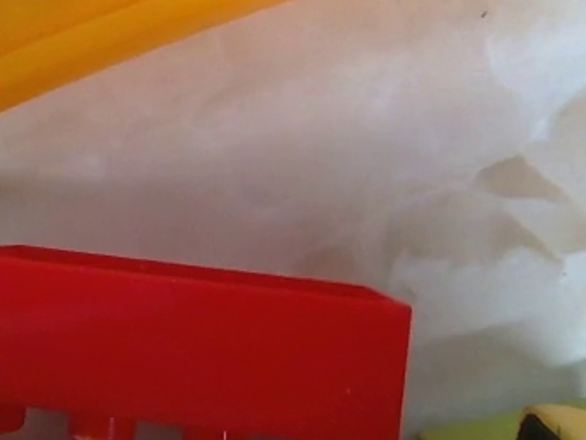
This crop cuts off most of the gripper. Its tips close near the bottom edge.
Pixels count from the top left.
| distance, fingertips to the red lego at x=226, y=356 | 0.5in |
